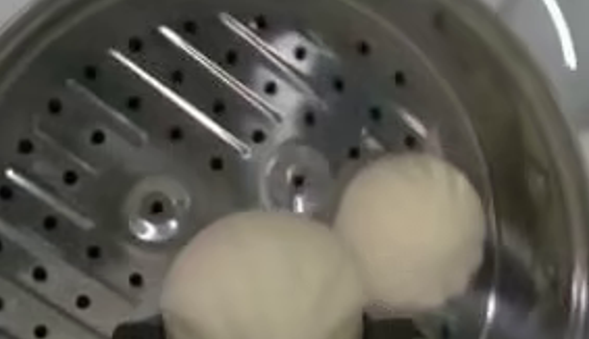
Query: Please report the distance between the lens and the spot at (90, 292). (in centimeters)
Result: ~32.6 centimeters
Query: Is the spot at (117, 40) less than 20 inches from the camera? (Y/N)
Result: Y
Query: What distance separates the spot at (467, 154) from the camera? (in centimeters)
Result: ~36.9 centimeters
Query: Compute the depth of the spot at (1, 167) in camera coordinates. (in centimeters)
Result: ~30.8 centimeters
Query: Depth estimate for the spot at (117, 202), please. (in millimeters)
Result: ~326 millimeters
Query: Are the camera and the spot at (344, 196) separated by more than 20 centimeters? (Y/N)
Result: Y
